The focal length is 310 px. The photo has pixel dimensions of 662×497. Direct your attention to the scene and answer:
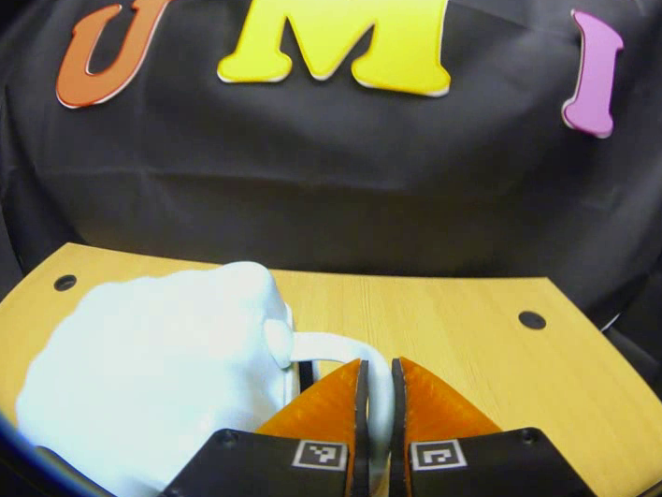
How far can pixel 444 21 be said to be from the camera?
0.946 ft

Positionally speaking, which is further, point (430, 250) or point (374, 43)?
point (430, 250)

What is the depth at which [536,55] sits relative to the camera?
291mm

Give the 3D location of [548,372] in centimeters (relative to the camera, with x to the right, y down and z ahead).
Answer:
(27.5, 19.4, 28.2)

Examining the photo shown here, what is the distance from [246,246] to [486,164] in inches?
16.61

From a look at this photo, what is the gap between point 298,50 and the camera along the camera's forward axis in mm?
330

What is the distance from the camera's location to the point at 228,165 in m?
0.42

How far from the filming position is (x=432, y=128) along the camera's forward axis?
0.38 meters

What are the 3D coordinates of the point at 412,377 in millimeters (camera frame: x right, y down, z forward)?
(34, 65, 116)

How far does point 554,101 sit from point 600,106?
11.8cm

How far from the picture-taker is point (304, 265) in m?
0.51

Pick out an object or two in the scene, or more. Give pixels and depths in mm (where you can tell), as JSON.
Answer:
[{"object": "light wooden table", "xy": [538, 364], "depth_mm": 297}, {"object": "small white rounded suitcase", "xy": [155, 391]}]

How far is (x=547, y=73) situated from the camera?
0.991ft

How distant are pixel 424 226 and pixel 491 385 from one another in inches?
11.53

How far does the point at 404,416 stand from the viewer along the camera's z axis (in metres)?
0.09

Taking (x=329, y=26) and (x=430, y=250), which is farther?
(x=430, y=250)

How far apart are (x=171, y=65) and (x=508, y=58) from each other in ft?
1.76
